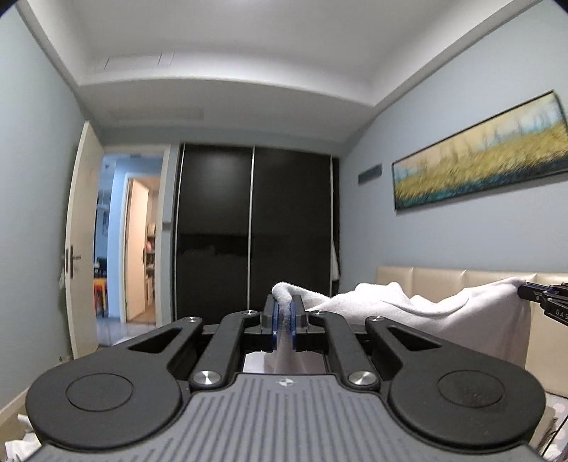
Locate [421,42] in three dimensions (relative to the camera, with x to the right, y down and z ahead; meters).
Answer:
(1.036, -1.497, 1.412)

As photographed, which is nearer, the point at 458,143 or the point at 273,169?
the point at 458,143

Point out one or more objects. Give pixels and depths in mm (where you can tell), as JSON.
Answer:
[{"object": "wardrobe", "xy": [254, 227], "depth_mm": 2643}, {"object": "white cloth", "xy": [408, 309]}]

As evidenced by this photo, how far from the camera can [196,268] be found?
2454 millimetres

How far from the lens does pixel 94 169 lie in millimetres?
1934

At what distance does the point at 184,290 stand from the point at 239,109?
1795 mm

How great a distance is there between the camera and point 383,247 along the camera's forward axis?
213.0 centimetres

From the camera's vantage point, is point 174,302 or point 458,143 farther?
point 174,302

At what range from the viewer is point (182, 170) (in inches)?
97.42

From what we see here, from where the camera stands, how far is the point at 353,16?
1.379 metres

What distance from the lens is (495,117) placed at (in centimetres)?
103.3

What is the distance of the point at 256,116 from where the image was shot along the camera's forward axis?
2.381 metres

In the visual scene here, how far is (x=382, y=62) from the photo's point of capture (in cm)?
185.9

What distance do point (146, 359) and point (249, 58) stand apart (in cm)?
231.0

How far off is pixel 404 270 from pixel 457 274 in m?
0.475

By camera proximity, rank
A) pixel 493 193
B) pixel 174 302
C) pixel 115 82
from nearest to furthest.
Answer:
pixel 493 193 < pixel 115 82 < pixel 174 302

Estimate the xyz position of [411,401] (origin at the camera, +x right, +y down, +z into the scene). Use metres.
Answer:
(0.029, 0.037, 0.048)

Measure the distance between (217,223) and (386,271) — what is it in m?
1.626
